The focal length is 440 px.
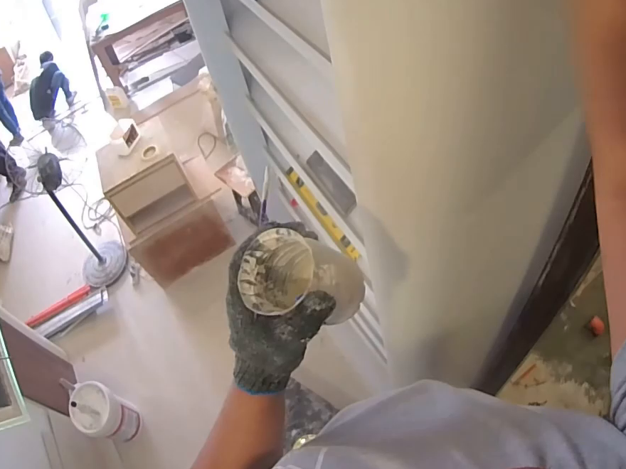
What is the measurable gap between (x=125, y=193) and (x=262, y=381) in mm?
1920

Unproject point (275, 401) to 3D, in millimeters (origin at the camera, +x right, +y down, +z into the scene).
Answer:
(-42, 172, 426)

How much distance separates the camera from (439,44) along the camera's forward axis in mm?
328

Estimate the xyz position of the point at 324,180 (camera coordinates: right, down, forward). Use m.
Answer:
(0.029, -0.140, 1.136)

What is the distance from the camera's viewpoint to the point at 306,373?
2.137 metres

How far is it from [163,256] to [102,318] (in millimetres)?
641

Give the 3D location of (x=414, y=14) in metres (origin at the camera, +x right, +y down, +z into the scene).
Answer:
(0.077, -0.174, 0.308)

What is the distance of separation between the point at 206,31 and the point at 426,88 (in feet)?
3.346

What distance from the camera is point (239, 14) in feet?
3.952

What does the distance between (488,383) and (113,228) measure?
7.938 feet

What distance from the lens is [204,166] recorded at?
8.216ft

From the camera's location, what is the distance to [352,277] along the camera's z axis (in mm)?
404

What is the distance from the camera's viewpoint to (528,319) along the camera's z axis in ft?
3.552

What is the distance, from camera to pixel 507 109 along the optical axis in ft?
1.236

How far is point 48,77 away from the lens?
331.7 cm

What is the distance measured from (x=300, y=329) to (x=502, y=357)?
3.870 feet

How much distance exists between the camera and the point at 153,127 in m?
2.147
